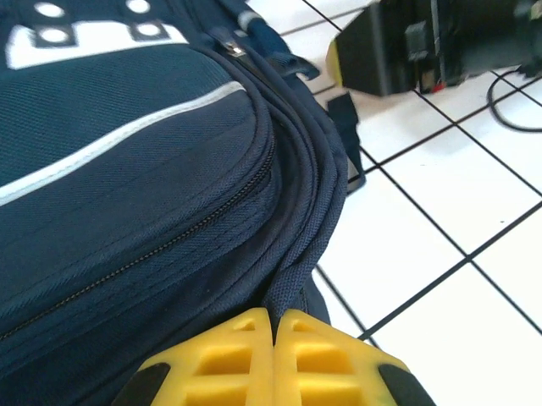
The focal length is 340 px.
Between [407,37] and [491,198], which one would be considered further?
[491,198]

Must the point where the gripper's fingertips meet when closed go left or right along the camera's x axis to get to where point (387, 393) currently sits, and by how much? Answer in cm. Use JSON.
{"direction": "right", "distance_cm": 1.8}

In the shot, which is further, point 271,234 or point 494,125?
point 494,125

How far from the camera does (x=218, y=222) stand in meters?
0.112

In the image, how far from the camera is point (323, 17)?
0.406 metres

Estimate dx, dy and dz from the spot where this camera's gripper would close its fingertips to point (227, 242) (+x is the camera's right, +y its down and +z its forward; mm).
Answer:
(-15, -22, 19)

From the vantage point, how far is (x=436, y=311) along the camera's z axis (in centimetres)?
22.3

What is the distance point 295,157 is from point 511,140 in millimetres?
285

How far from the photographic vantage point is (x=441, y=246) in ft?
0.816

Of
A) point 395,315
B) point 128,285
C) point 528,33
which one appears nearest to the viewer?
point 128,285

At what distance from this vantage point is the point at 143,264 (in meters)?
0.102

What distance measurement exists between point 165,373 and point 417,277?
21.4cm

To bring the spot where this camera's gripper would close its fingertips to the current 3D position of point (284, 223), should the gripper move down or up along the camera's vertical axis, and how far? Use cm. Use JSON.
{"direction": "up", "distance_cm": 2.8}

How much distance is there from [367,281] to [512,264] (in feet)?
0.366

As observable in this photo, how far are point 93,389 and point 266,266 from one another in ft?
0.213

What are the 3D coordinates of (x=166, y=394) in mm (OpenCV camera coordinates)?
(-17, 32, 55)

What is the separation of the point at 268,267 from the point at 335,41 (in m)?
0.197

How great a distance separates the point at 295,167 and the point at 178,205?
4.6cm

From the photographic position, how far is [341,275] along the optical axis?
23.4cm

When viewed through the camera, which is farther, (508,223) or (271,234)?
(508,223)

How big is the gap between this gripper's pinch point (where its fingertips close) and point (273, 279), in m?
0.015

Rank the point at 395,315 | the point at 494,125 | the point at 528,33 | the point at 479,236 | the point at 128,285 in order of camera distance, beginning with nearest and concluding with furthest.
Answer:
the point at 128,285 → the point at 528,33 → the point at 395,315 → the point at 479,236 → the point at 494,125

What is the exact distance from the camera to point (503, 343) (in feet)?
0.699

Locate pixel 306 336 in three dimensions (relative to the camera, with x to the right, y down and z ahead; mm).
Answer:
(8, 29, 74)

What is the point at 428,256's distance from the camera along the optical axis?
0.801ft

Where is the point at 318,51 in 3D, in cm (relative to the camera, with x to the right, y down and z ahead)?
(5.3, -16.9, 36.7)

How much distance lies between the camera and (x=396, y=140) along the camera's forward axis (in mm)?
303
